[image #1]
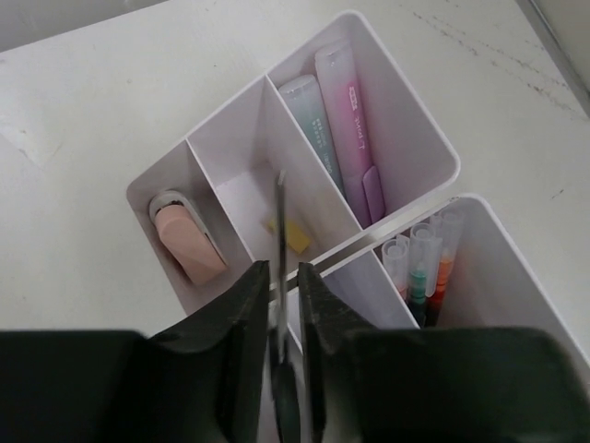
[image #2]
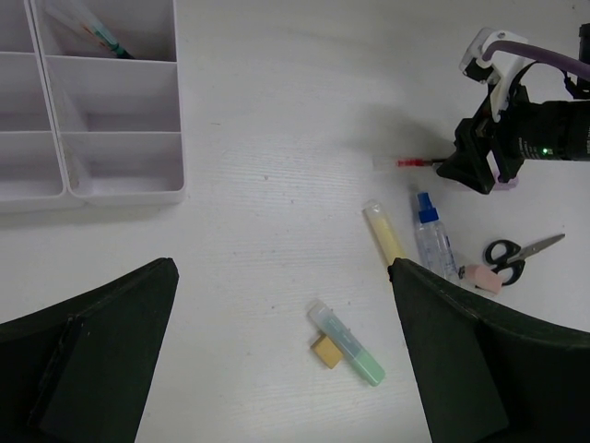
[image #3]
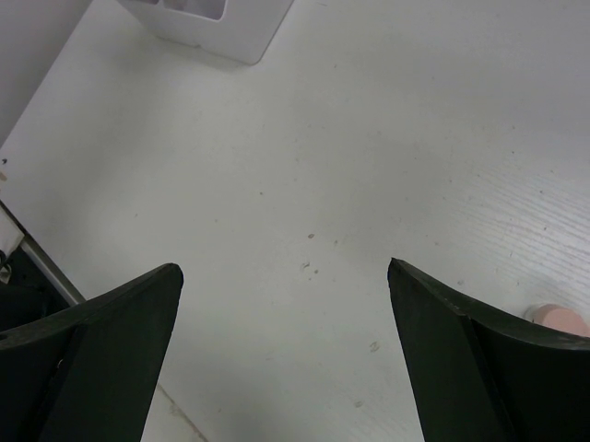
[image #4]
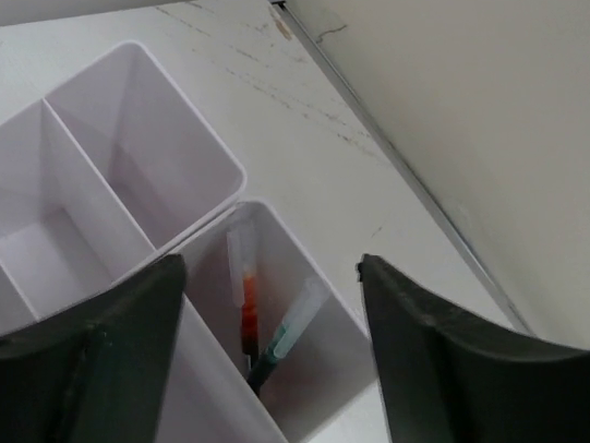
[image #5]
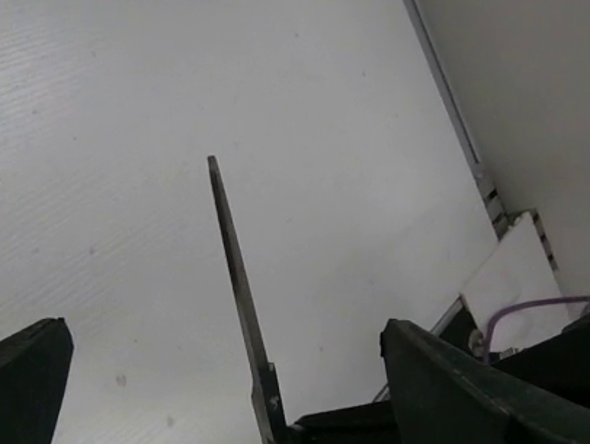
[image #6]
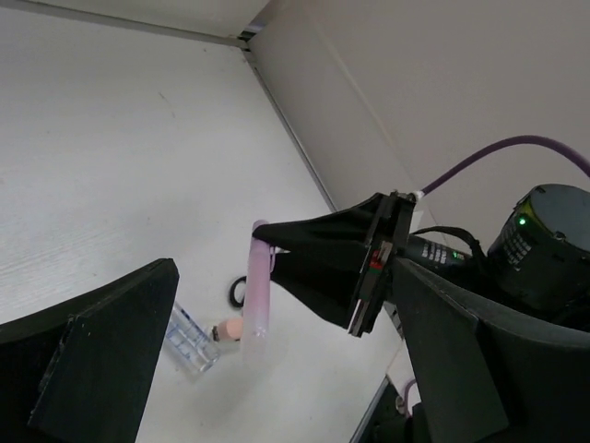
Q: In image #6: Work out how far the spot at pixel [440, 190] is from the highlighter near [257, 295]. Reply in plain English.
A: That's roughly 59 centimeters.
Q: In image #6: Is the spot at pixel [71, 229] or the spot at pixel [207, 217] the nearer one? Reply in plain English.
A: That would be the spot at pixel [71, 229].
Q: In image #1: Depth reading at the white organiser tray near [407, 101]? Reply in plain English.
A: Roughly 17 centimeters.
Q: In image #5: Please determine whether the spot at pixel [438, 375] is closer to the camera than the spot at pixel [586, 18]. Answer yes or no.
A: yes
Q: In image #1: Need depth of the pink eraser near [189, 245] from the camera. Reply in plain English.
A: Estimated at 22 centimeters.
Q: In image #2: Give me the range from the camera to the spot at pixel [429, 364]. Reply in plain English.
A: About 11 centimeters from the camera.
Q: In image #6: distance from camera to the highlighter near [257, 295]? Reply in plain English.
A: The camera is 21 centimeters from the highlighter near [257, 295].
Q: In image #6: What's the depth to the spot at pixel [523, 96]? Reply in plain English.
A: It's roughly 59 centimeters from the lens.
